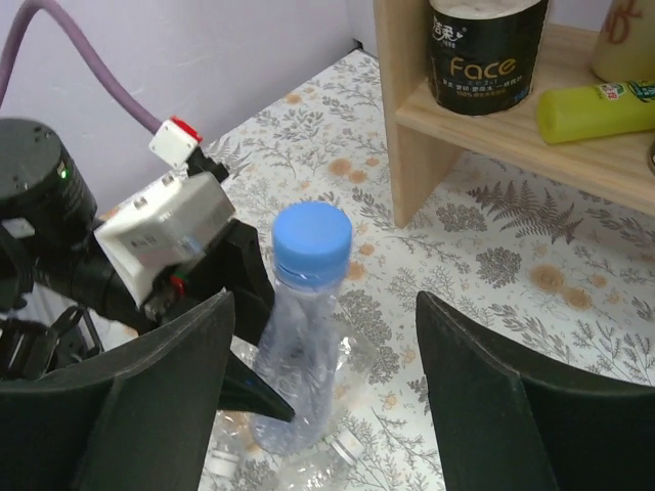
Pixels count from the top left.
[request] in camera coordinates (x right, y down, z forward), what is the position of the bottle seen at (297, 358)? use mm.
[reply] [-17, 59, 220]
